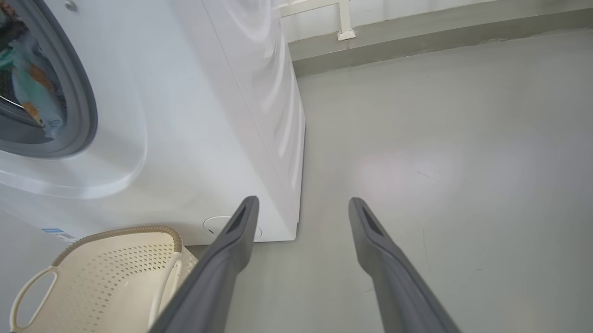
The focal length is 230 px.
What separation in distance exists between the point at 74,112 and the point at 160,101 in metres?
0.130

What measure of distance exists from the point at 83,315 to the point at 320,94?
82.3cm

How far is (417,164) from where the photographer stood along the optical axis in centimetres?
48.2

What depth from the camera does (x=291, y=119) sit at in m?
0.486

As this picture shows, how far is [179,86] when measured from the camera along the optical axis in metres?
0.204

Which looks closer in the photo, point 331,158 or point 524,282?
point 524,282

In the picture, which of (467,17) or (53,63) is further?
(467,17)

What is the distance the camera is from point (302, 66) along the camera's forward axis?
86.0 cm

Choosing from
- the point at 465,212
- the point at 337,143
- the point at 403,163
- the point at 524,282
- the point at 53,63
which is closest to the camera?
the point at 53,63

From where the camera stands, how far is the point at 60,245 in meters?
0.599

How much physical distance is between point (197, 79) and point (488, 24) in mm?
1000

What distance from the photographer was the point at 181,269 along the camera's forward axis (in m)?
0.323

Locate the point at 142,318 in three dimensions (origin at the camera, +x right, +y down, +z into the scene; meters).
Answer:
(-0.291, 0.291, 0.412)

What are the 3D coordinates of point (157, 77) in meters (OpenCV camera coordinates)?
(-0.125, -0.078, 0.199)

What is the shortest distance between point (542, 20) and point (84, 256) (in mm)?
1438

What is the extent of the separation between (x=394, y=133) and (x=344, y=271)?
362 millimetres

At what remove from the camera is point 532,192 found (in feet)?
1.225

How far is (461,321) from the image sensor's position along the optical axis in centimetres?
28.5

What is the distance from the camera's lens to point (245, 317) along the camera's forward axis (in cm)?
36.1

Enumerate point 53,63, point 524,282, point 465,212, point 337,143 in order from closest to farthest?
point 53,63, point 524,282, point 465,212, point 337,143

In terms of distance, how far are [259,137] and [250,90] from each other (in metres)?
0.060

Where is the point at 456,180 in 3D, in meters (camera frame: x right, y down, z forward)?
(0.311, 0.030, 0.431)

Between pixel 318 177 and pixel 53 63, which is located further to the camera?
pixel 318 177
